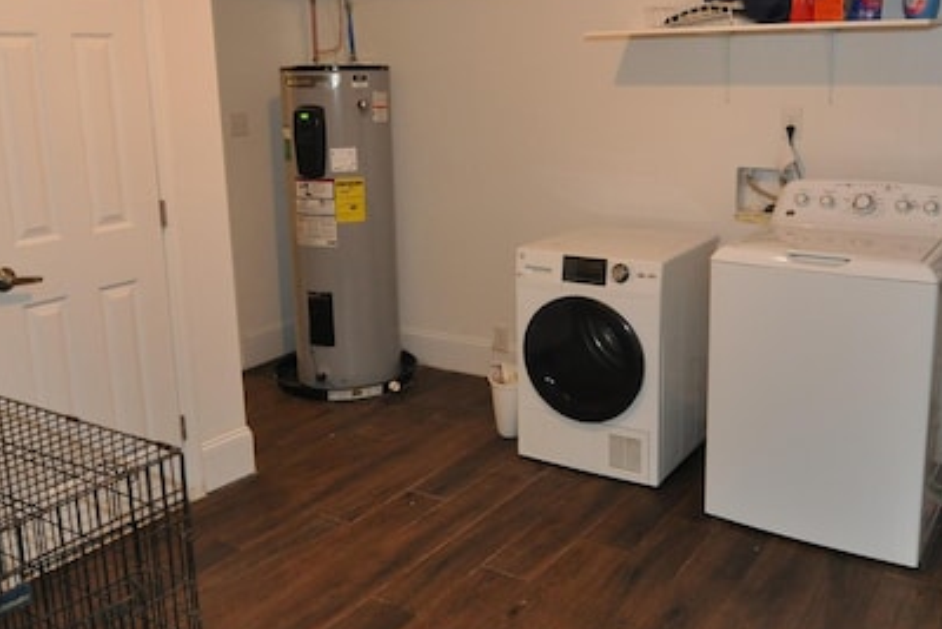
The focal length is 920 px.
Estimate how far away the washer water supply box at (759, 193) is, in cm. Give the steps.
Endpoints: (758, 166), (758, 220)
Actual size ~ 21.4 cm
Size in the image = 220 - 166 = 54 px
Distance = focal length * actual size / size in the image = 920 * 21.4 / 54 = 364.6 cm
